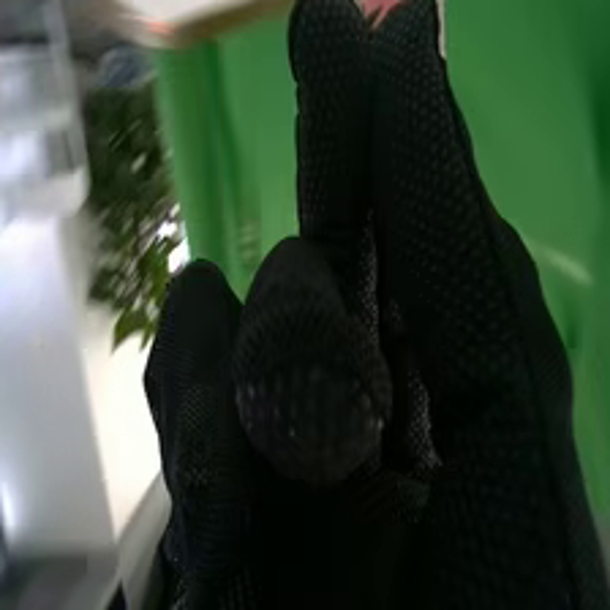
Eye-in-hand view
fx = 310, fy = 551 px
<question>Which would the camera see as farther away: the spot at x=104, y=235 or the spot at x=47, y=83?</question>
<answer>The spot at x=104, y=235, by depth.</answer>
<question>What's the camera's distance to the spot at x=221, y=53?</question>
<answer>Its depth is about 120 cm.</answer>
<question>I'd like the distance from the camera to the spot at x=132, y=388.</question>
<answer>I'd estimate 290 cm.</answer>
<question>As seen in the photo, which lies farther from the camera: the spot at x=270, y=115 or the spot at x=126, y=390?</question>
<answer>The farther one is the spot at x=126, y=390.</answer>
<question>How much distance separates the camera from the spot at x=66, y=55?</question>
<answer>Maybe 213 cm.</answer>
